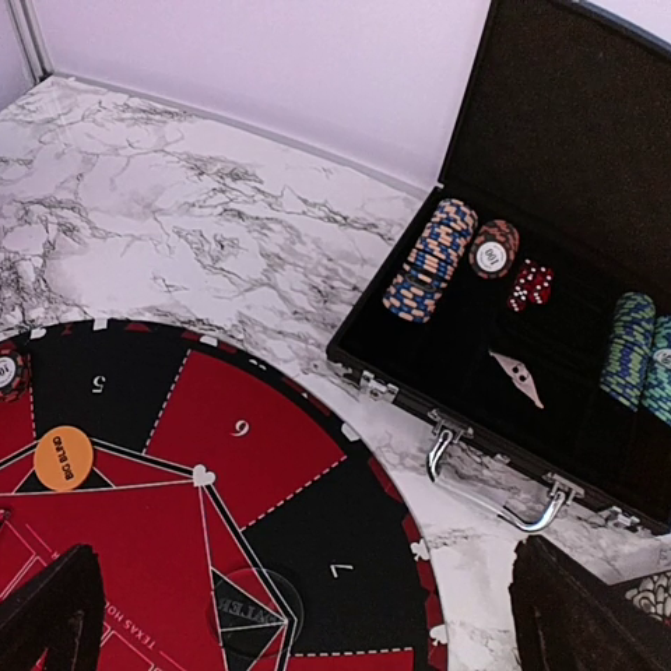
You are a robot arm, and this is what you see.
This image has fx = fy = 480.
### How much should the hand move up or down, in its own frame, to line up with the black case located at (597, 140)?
Looks like 9 centimeters up.

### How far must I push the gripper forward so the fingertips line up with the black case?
28 centimeters more.

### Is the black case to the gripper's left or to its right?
I'd say right.

